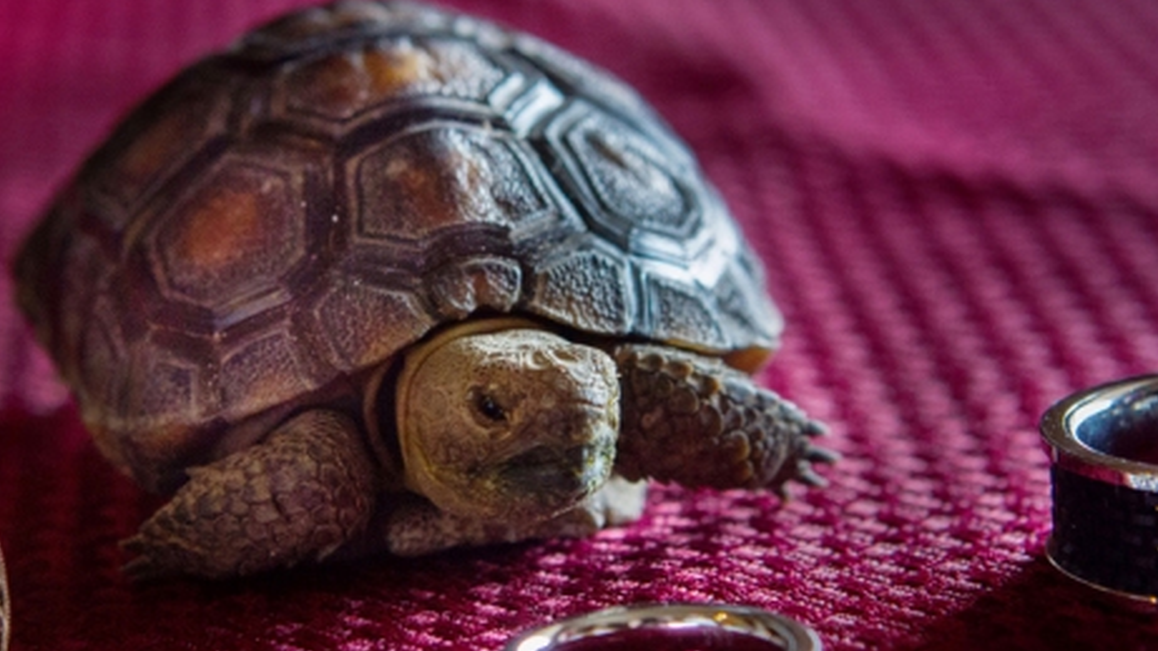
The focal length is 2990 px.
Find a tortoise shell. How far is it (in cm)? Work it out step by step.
Location: (365, 224)
Edge pixels: (18, 277), (697, 172)
Span in pixels = √((697 - 18)² + (277 - 172)²) = 687 px
Physical span ≈ 4.2 cm
Distance from the camera = focal length × physical span / span in pixels = 2990 × 4.2 / 687 = 18.3 cm
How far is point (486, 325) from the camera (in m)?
0.17
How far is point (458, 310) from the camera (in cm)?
17.2
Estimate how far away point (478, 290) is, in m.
0.17
